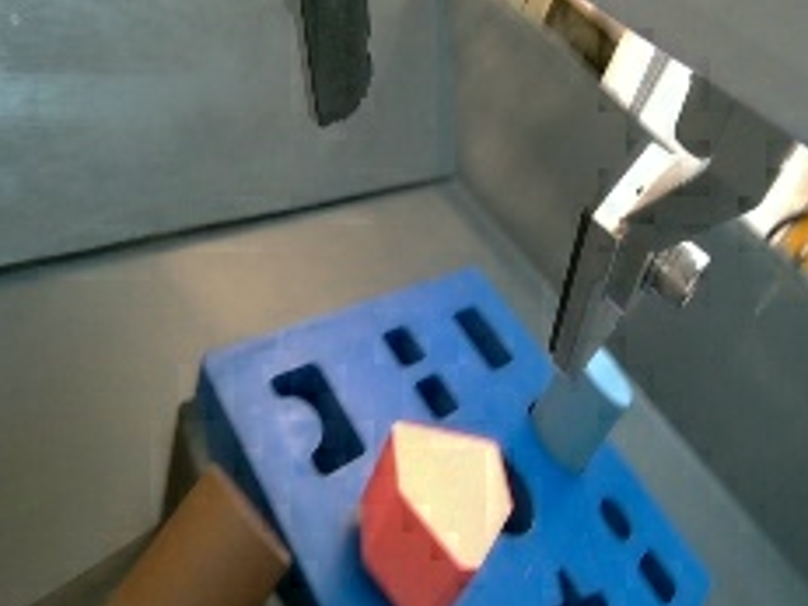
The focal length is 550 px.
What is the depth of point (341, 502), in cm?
25.8
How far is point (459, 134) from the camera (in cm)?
61.5
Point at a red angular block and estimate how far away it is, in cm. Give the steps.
Location: (435, 506)
Edges: (365, 499), (487, 551)
Size in pixels = sqrt((487 - 365)^2 + (551 - 499)^2) = 133 px
Physical size: about 5.6 cm
Depth = focal length * physical size / size in pixels = 550 * 5.6 / 133 = 23.2 cm
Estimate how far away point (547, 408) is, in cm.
34.3
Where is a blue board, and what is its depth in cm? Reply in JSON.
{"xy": [445, 352], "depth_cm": 35.7}
